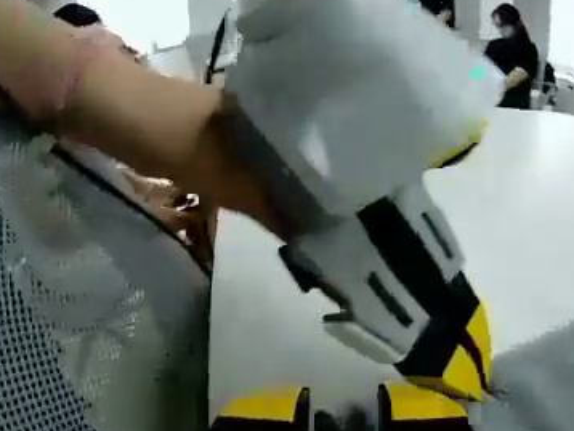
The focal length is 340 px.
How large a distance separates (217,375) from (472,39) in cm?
501.6

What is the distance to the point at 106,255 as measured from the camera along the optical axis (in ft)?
0.557

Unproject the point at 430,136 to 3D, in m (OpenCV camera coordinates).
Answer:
(0.034, -0.019, 0.075)

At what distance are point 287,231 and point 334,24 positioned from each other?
6.8 cm

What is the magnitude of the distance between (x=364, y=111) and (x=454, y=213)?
274mm

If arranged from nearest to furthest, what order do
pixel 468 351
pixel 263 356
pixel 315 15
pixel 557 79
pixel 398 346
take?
pixel 315 15 → pixel 398 346 → pixel 468 351 → pixel 263 356 → pixel 557 79

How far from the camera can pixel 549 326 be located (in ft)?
0.563

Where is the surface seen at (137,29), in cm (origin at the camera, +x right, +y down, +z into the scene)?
(-206.9, -246.5, 371.6)

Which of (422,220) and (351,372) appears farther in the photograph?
(351,372)

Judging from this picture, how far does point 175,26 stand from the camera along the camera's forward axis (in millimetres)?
3822

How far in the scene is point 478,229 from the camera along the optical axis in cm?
28.1

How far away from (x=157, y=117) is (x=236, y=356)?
143 mm

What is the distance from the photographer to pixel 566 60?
124.82 inches

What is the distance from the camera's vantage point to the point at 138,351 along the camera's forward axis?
15.7 centimetres

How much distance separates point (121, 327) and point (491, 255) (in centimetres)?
27.6

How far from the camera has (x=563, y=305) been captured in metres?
0.184

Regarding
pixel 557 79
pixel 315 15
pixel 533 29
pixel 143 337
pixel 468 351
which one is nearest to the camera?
pixel 315 15

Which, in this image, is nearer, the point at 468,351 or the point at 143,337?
the point at 468,351

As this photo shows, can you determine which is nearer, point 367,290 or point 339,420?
point 367,290

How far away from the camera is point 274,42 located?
0.079 metres

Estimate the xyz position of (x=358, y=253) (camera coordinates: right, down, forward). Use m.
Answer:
(0.025, 0.013, 0.117)

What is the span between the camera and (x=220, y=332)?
0.211 meters

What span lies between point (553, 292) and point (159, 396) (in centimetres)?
28.1
